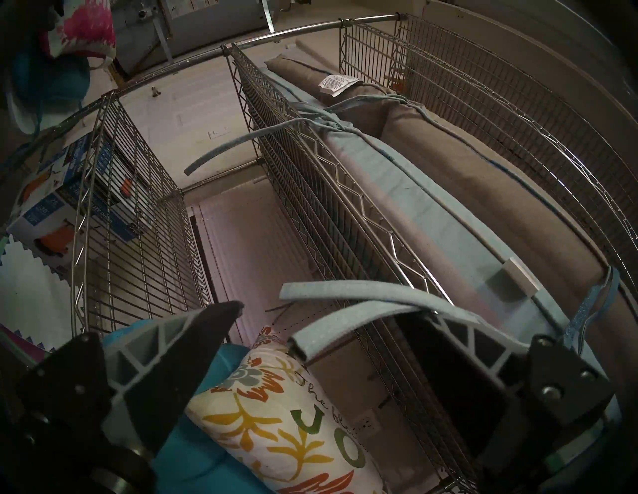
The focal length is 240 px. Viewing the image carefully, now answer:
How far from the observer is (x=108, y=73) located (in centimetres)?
139.1

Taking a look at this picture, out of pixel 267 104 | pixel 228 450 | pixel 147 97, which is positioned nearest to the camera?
pixel 228 450

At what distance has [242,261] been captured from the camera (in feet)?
3.063

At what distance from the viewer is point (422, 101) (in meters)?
0.854

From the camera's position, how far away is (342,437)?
250 millimetres

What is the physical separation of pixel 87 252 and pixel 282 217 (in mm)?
774

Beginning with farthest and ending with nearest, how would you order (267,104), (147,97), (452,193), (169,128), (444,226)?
(147,97) → (169,128) → (267,104) → (452,193) → (444,226)

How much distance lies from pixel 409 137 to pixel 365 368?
602mm

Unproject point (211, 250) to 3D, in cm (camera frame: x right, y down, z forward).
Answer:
(-42.9, 3.7, 97.8)

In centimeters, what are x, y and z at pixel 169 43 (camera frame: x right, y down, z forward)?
(-119.2, -161.1, 161.8)

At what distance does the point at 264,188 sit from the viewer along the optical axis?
1124 mm

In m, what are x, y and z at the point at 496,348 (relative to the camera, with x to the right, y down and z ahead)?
(0.053, 0.032, 0.063)

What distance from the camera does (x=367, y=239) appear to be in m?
0.293

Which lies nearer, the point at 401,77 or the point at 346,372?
the point at 346,372

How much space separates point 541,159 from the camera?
401mm

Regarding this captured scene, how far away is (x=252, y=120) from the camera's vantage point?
0.799 m

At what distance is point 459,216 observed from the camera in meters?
0.267

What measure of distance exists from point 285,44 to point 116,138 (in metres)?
1.872

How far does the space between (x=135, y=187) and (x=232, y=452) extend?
628mm

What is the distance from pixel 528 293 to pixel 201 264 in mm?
983

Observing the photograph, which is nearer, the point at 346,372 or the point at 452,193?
the point at 452,193

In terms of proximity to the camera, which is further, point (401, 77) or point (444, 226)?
point (401, 77)

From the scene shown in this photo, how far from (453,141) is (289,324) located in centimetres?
68.4
